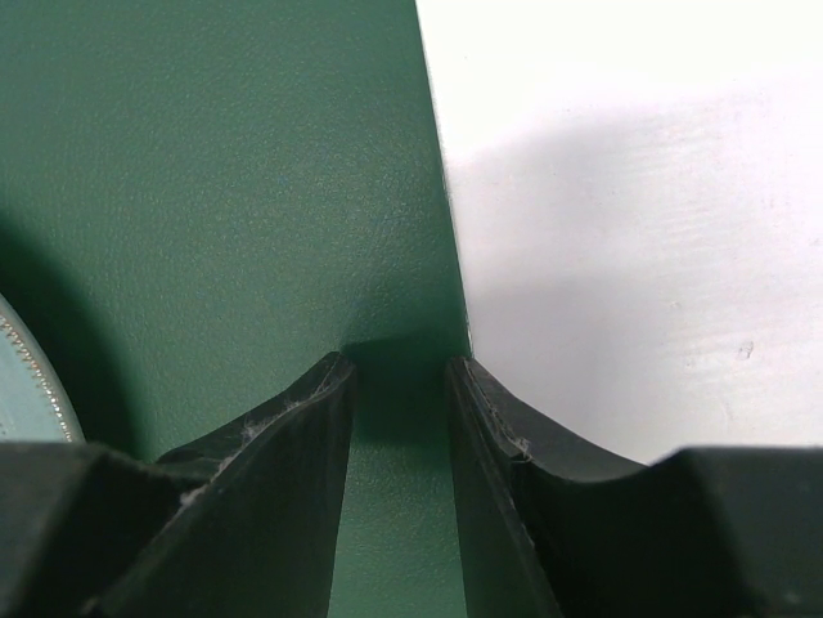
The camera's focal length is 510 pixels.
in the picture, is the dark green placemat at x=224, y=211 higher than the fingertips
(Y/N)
Y.
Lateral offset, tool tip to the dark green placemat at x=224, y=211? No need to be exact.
For the dark green placemat at x=224, y=211: 5 centimetres to the left.
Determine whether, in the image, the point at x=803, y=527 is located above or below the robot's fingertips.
The point at x=803, y=527 appears below the robot's fingertips in the image.
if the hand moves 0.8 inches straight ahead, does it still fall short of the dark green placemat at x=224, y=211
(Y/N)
Y
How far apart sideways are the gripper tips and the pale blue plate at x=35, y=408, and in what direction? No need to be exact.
Just about 11 centimetres to the left.
